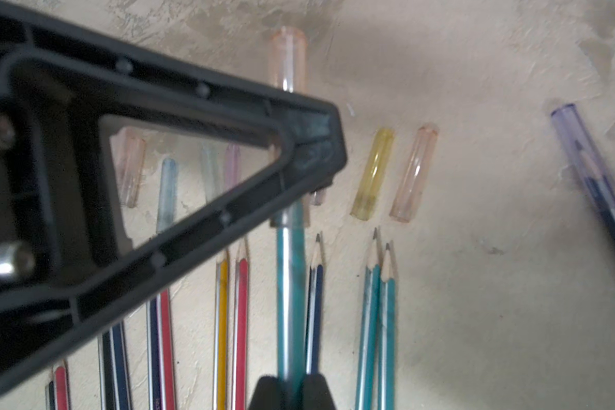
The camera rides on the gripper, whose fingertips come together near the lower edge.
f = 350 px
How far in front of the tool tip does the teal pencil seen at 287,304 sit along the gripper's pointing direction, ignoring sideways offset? 0.7 inches or so.
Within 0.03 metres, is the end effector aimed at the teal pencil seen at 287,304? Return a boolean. True
